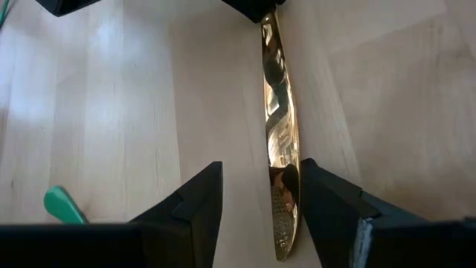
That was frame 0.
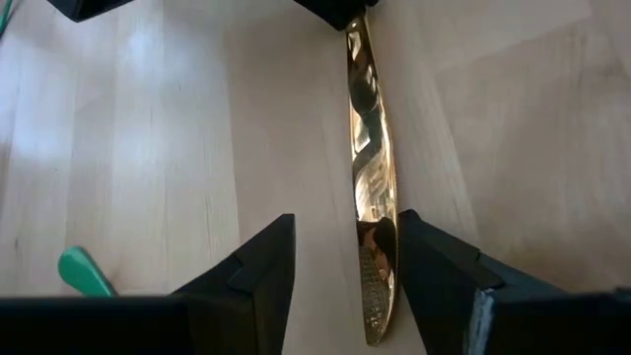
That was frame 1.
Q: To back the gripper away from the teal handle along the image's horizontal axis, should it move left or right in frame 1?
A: right
